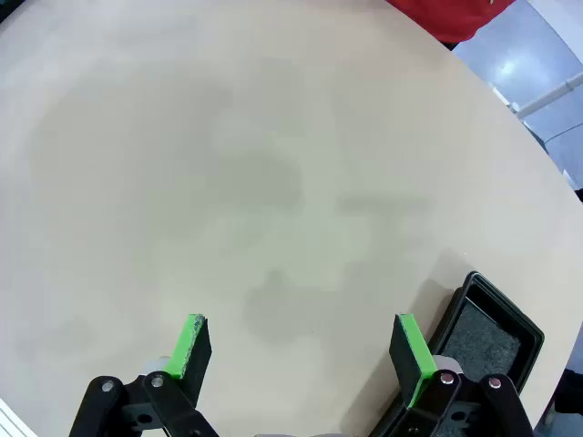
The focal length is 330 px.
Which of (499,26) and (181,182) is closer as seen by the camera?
(181,182)

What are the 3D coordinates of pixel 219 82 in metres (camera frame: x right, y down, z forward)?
(-0.065, -0.128, 0.269)

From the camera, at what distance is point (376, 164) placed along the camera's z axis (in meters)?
0.280

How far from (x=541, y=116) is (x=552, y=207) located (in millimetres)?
1501

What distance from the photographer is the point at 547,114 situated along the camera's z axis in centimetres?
130.3

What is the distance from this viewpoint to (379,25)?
31.1 cm

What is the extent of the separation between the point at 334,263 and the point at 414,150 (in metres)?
0.132

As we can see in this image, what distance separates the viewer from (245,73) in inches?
10.78

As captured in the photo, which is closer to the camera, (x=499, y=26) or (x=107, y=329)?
(x=107, y=329)

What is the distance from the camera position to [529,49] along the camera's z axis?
4.572 feet

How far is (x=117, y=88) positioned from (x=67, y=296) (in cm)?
18.7

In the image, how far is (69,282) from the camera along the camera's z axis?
22.2 centimetres

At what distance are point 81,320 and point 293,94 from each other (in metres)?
0.265

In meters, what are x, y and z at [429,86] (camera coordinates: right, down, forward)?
(0.146, -0.148, 0.308)

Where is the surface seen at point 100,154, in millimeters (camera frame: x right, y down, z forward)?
(-163, -61, 242)

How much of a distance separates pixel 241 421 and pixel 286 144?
0.232 meters

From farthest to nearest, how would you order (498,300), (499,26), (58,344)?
(499,26)
(498,300)
(58,344)

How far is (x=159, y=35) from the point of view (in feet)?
0.874

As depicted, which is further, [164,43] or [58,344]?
[164,43]

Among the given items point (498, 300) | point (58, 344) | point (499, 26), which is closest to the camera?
point (58, 344)

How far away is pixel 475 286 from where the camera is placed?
25.2cm

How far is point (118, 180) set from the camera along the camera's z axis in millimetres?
241
